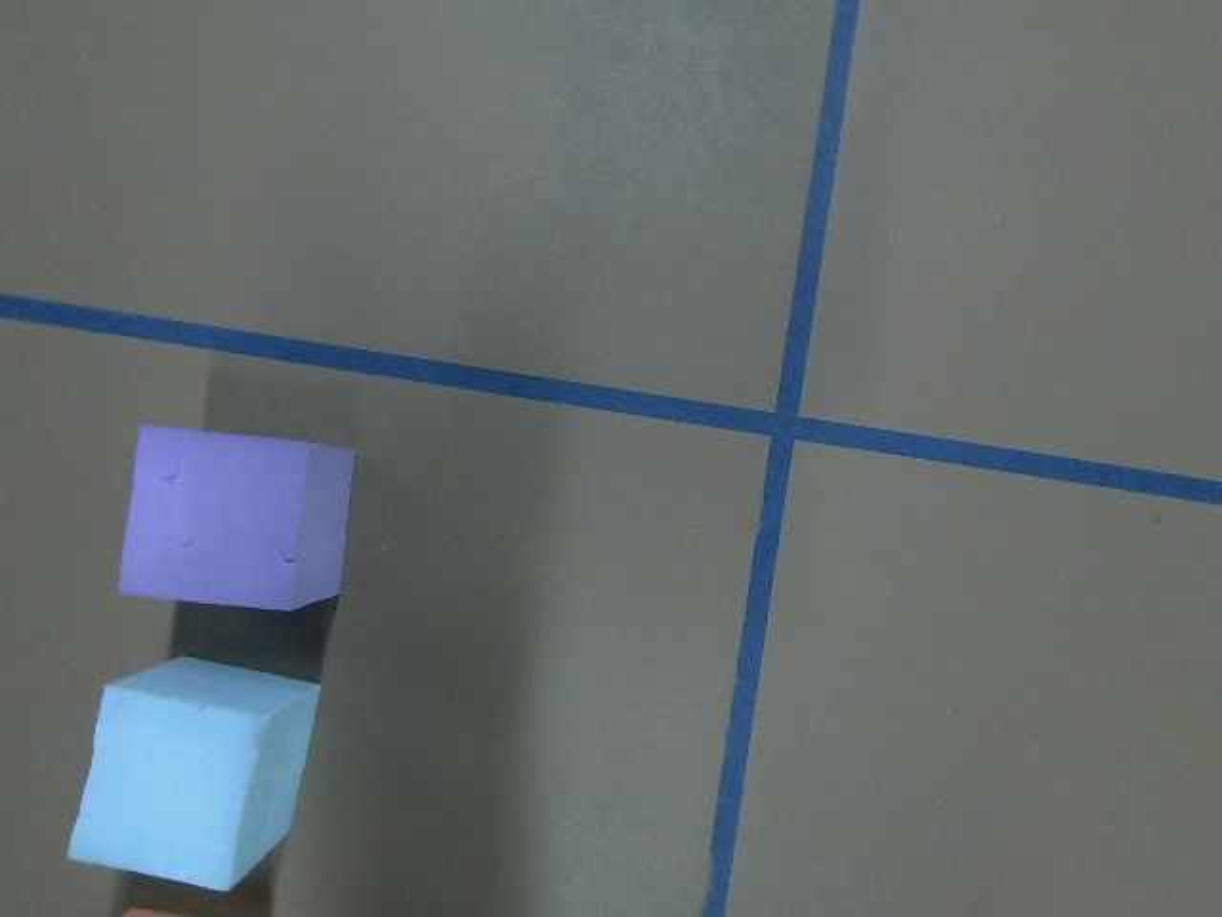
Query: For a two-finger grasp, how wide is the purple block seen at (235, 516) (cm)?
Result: Around 7.8 cm.
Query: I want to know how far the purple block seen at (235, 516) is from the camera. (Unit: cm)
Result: Around 31.3 cm.
